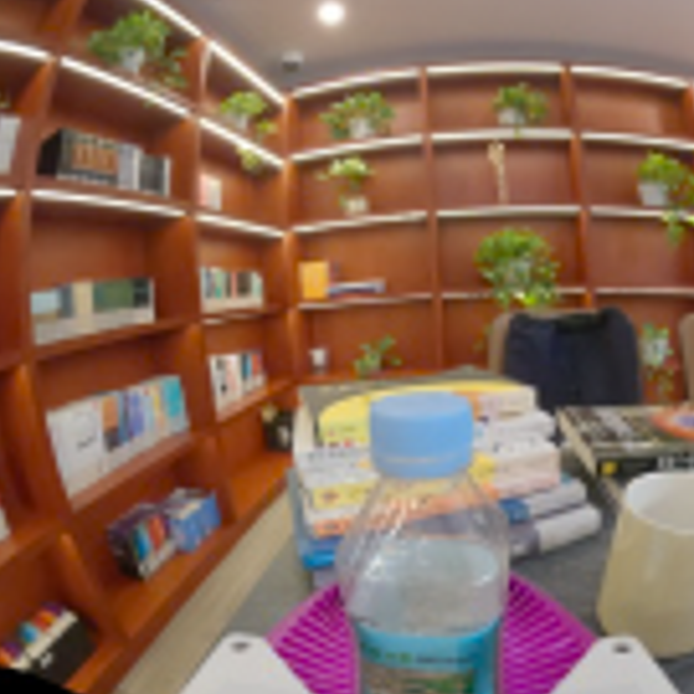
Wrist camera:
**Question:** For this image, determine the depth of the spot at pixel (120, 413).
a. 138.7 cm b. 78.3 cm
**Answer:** a. 138.7 cm

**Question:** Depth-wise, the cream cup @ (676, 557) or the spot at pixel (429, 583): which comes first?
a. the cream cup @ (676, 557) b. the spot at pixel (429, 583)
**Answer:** b. the spot at pixel (429, 583)

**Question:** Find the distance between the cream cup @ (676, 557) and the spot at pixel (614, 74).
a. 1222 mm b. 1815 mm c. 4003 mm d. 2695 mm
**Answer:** d. 2695 mm

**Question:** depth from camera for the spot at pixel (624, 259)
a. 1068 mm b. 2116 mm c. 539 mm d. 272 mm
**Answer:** b. 2116 mm

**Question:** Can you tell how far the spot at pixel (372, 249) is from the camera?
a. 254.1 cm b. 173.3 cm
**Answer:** a. 254.1 cm

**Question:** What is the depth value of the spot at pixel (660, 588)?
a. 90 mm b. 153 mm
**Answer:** b. 153 mm

